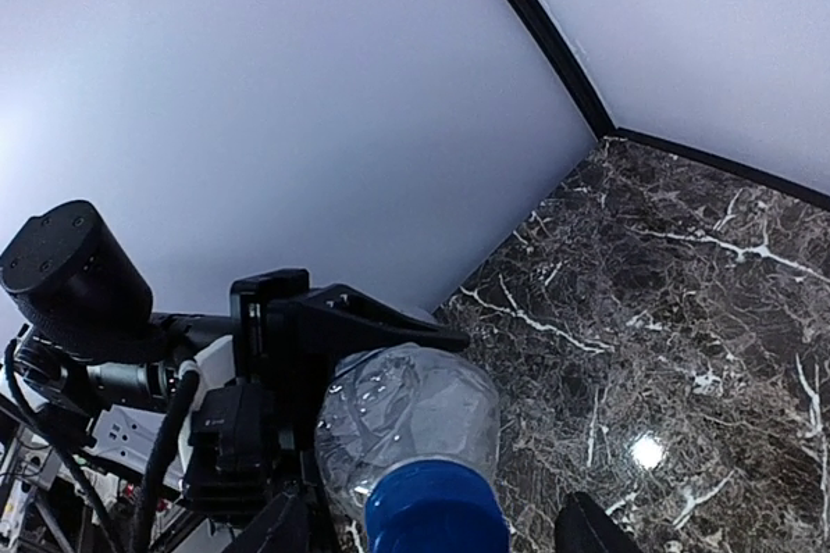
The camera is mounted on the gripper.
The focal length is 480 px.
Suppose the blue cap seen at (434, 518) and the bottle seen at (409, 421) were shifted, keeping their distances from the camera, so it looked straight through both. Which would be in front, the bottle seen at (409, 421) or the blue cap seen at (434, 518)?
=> the blue cap
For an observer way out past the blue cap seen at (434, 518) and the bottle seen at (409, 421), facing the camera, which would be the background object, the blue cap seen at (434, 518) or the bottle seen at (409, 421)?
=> the blue cap
